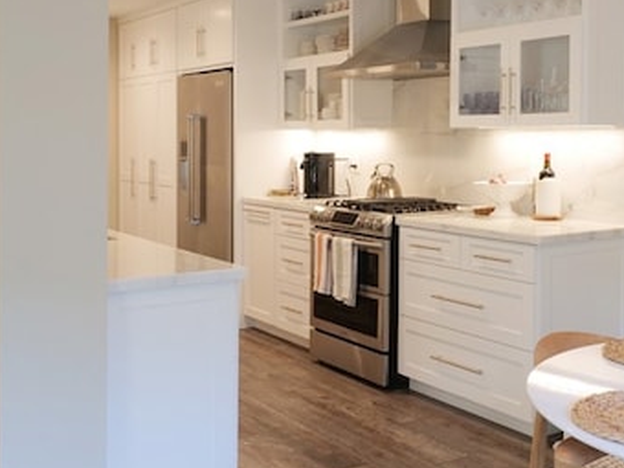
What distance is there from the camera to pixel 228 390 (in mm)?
2921

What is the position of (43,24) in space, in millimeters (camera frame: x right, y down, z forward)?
(-737, -573, 2441)

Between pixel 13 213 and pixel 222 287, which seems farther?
pixel 222 287

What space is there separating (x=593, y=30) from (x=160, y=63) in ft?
13.1

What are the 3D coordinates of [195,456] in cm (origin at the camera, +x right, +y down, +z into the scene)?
(-38, 72, 288)

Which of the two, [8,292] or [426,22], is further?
[426,22]

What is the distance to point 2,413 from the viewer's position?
2483mm

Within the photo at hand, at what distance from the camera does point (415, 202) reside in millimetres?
5051

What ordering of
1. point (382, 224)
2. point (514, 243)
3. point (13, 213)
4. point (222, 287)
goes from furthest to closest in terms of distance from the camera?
1. point (382, 224)
2. point (514, 243)
3. point (222, 287)
4. point (13, 213)

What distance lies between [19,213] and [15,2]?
1.86 feet

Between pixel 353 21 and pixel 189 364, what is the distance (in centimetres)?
313

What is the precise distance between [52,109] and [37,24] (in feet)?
0.76

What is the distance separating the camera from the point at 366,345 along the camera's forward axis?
481cm

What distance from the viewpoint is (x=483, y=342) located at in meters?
4.10

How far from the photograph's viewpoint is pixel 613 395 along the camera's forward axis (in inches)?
73.8

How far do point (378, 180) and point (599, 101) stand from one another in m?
1.85

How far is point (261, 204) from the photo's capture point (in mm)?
5908

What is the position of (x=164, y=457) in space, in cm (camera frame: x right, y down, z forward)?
(-47, 71, 282)

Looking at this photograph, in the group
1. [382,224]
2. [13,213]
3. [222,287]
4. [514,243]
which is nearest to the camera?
[13,213]

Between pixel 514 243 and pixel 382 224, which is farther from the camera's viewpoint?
pixel 382 224

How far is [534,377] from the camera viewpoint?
2072mm

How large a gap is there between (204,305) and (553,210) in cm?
214

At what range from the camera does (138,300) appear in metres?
2.73
